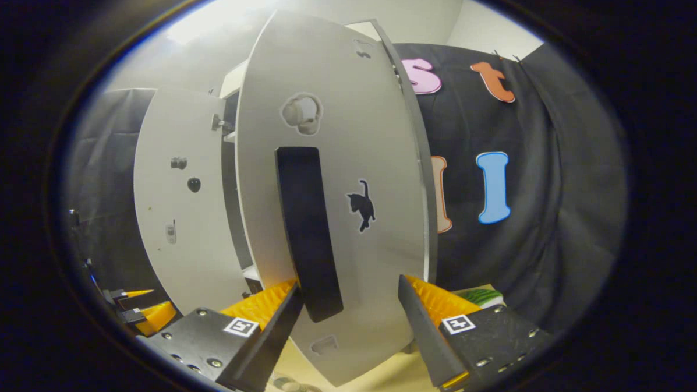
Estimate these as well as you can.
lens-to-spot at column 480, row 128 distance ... 20.0 in.
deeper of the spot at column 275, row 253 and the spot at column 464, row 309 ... The spot at column 275, row 253.
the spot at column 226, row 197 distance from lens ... 17.4 in.
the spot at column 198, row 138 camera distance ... 13.2 in.
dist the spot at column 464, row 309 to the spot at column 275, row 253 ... 5.4 in.
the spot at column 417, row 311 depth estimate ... 3.5 in.
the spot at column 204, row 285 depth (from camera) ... 11.6 in.
